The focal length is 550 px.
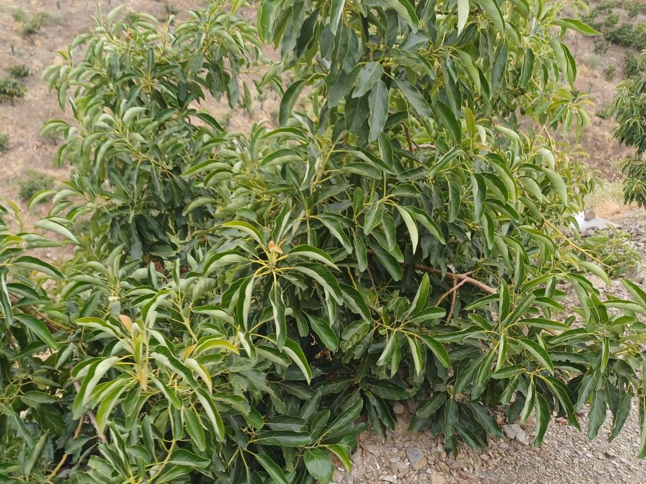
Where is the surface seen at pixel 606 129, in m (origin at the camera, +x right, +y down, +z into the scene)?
(10.14, -4.01, 20.04)

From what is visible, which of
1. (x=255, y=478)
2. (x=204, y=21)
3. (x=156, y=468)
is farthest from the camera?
(x=204, y=21)

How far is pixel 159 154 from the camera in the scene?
2595 mm

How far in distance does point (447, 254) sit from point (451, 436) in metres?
0.77

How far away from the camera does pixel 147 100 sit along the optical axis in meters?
2.90

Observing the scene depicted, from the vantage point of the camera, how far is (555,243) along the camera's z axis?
7.97ft

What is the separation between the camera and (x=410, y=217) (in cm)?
185

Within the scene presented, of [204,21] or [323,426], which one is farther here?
[204,21]

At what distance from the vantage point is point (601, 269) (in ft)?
6.63

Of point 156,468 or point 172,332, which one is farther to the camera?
point 172,332

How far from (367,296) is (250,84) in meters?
19.4

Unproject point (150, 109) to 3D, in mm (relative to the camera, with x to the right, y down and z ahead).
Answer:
(-862, -659, 2827)

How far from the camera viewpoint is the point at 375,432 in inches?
94.6

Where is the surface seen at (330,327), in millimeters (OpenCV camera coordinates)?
(24, 282, 1813)

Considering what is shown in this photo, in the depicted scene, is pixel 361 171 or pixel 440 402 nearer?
pixel 361 171

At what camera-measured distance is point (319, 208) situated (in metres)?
2.06

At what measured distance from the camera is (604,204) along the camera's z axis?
8961 millimetres

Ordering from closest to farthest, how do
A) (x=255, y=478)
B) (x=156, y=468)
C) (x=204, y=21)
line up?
(x=156, y=468), (x=255, y=478), (x=204, y=21)

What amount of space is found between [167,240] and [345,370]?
3.60 ft

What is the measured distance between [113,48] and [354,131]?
1.62m

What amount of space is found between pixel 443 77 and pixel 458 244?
736 mm

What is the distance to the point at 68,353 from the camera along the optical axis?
1.94 m

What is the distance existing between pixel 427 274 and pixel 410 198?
0.30 meters
